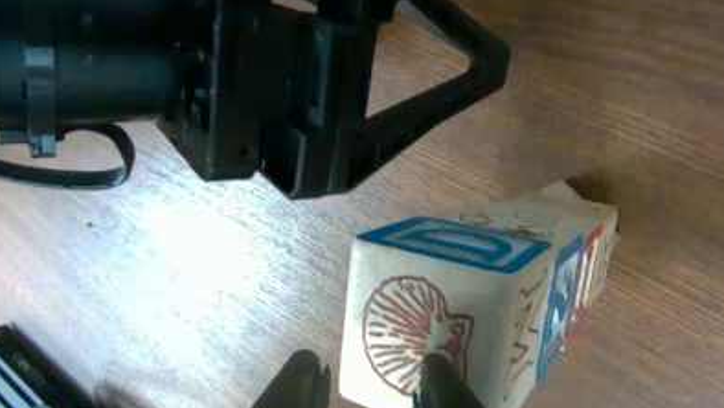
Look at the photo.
What's the range from the camera to the spot at pixel x=201, y=228? -> 33.1 centimetres
Okay, the spot at pixel x=294, y=306 versus the spot at pixel x=623, y=111: which one's closer to the camera? -> The spot at pixel x=623, y=111
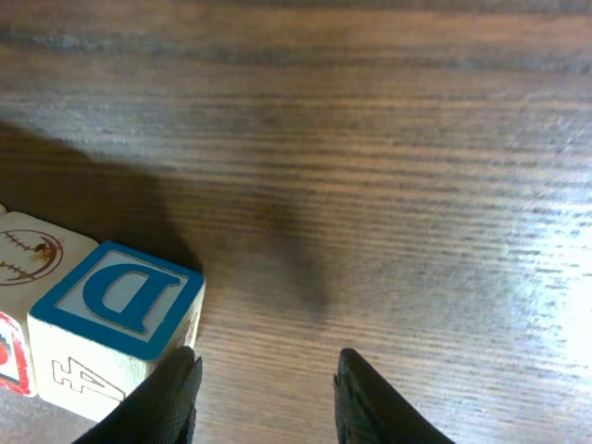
What's the range from the camera to the spot at pixel x=312, y=323? -> 10.7 centimetres
Okay, the spot at pixel x=110, y=102 versus the spot at pixel x=313, y=423: which one's closer to the camera? -> The spot at pixel x=110, y=102
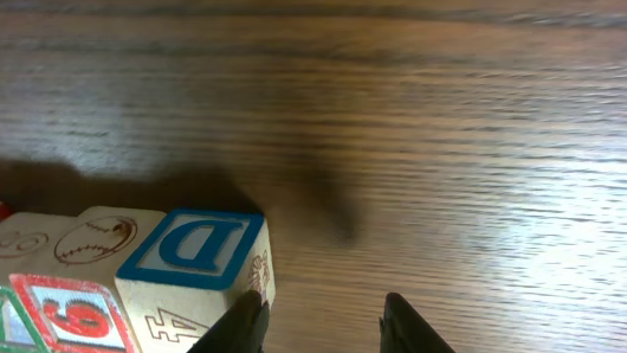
What's the range from the camera to the spot at pixel x=390, y=206? -> 10.2 centimetres
Okay, the spot at pixel x=0, y=319 versus the spot at pixel x=360, y=27: which one's closer to the camera? -> The spot at pixel x=360, y=27
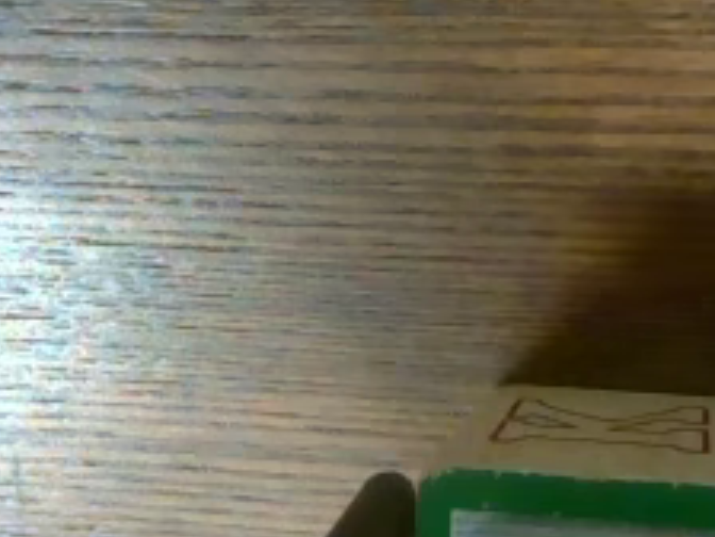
What's the range from the camera to the spot at pixel x=46, y=155? -> 11.5 centimetres
